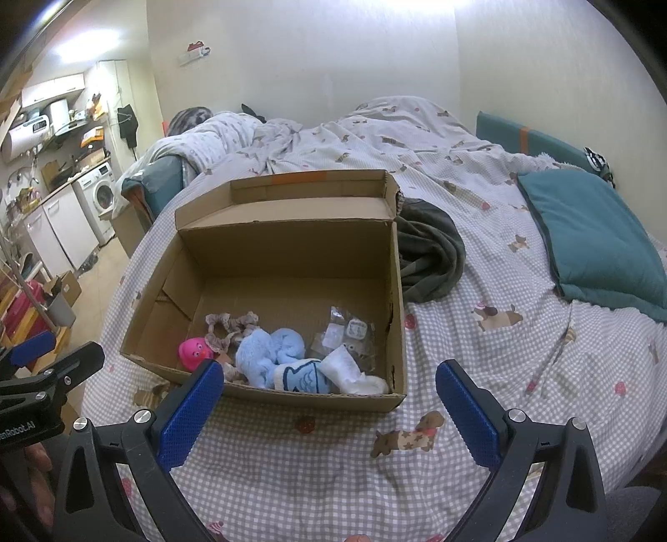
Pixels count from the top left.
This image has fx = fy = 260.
The z-distance from the camera to the light blue plush located at (267, 352) is twenty-three centimetres.
The range from the camera to the pink rubber duck located at (191, 352) is twenty-six centimetres.
The distance from the camera to the blue fish located at (303, 375) is twenty-one centimetres.
In terms of distance to the camera, between the point at (492, 135) and the open cardboard box located at (292, 251) the larger belongs to the point at (492, 135).
The distance between the lens and the dark green garment located at (430, 255) is thirty-four centimetres.
Between the point at (153, 367) and the point at (258, 207), the nearer to the camera turns out to be the point at (153, 367).
From the viewpoint of this photo, the point at (510, 239) is forty centimetres away.
